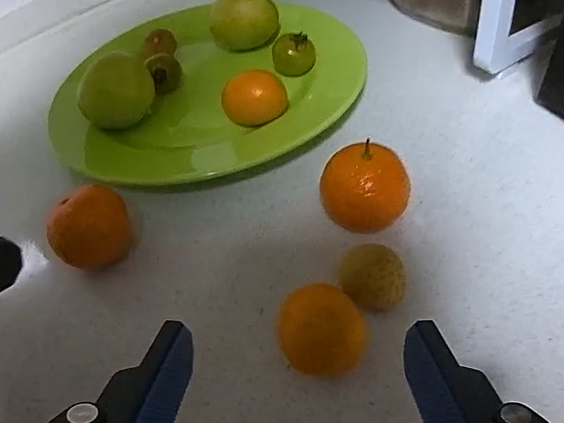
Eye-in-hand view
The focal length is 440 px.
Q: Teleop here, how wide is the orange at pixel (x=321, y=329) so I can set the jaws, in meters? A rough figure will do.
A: ~0.03 meters
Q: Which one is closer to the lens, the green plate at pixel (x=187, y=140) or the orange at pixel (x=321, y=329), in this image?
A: the orange
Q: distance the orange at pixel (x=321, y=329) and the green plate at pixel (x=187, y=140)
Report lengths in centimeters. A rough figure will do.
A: ~15 centimeters
